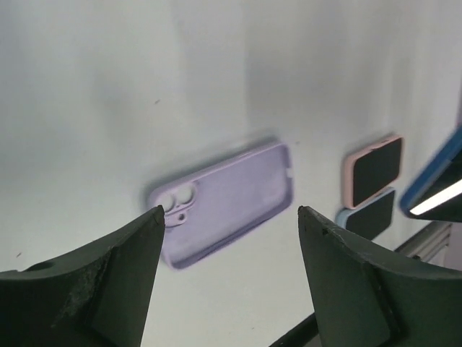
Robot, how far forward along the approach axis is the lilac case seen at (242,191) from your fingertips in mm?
Roughly 78 mm
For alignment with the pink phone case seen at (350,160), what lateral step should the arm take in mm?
Right: 154 mm
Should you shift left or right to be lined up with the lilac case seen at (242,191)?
Right
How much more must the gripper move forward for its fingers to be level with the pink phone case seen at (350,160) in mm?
Roughly 164 mm
